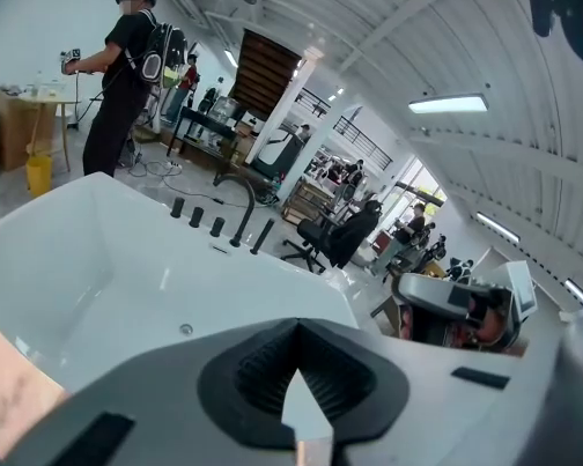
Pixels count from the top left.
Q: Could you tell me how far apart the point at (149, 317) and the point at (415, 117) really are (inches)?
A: About 145.6 in.
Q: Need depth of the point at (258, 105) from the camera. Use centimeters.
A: About 326.9 cm.
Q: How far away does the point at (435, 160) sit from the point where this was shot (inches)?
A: About 104.5 in.
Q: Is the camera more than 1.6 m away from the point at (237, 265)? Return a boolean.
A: False
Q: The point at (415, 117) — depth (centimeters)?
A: About 206.4 cm.
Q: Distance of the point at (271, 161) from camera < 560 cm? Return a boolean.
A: True
